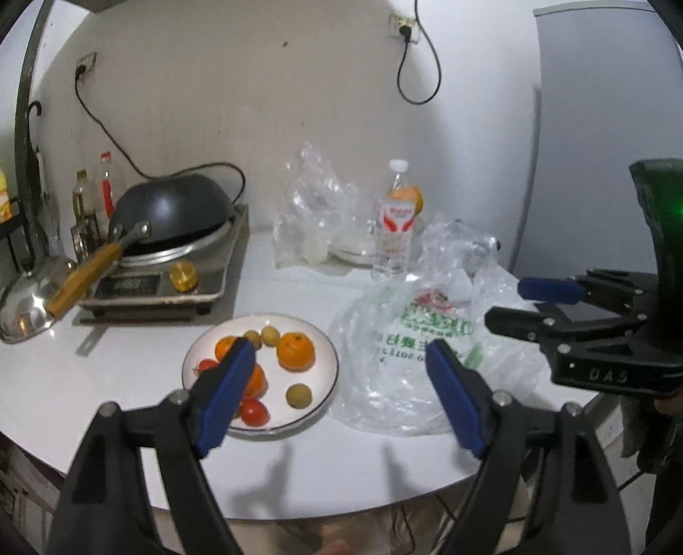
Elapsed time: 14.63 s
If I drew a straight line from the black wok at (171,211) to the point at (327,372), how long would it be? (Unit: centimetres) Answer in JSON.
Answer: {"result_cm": 38.9}
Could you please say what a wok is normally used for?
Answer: Stir-frying and cooking food
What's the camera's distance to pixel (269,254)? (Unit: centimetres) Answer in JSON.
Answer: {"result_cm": 60.5}
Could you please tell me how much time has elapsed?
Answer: The elapsed time is 14.63 seconds.
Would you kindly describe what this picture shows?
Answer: A gripper is positioned over a white table that holds a plate of fruit, plastic bags, a clear bottle and a cooker with a dark pan on it.
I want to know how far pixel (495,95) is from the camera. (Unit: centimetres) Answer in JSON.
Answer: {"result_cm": 65.3}
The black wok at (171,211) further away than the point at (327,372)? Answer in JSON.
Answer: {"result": true}
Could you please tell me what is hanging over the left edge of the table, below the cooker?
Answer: It is a metal ladle or pan-like utensil with a wooden handle.
